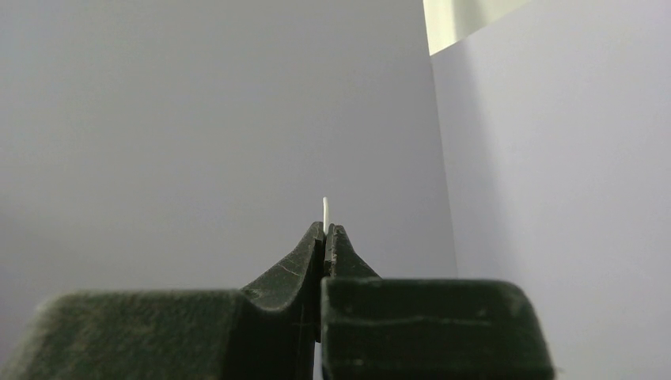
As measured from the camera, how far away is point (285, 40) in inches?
27.22

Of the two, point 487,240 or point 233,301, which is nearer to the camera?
point 233,301

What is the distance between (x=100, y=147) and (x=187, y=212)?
0.674 feet

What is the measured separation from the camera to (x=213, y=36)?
2.193ft

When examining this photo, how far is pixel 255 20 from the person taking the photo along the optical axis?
677 mm

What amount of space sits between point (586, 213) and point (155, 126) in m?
0.736

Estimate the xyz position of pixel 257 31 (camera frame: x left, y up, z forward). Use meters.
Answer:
(0.167, 0.312, 0.680)

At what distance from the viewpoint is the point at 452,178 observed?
0.759m

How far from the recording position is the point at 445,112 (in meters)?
0.752

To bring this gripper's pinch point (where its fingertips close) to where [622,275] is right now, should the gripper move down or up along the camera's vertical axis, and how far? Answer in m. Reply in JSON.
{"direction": "down", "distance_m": 0.076}

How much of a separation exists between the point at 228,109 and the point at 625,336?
70.7 centimetres

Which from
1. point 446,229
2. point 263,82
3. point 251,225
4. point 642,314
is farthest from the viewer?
point 446,229

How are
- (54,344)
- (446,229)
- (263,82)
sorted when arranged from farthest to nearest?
(446,229) → (263,82) → (54,344)

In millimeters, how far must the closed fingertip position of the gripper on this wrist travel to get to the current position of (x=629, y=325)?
405

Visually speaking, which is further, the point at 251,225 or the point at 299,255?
the point at 251,225

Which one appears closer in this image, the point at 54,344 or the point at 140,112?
the point at 54,344

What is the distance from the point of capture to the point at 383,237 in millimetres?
793

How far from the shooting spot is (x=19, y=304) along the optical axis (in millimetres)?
706

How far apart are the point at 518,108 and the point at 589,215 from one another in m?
0.190

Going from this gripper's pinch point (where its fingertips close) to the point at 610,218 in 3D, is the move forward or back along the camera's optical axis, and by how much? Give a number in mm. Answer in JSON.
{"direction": "forward", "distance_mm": 234}

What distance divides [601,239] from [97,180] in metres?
0.848

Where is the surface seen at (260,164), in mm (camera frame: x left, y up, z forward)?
(171, 51, 727)

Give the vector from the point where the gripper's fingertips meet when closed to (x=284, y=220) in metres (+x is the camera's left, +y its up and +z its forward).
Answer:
(0.120, -0.052, 0.605)

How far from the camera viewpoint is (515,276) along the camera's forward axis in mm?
558

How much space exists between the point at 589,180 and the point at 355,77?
0.473m

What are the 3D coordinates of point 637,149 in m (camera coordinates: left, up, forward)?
(-0.306, 0.040, 0.351)

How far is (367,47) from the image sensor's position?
72.0 centimetres
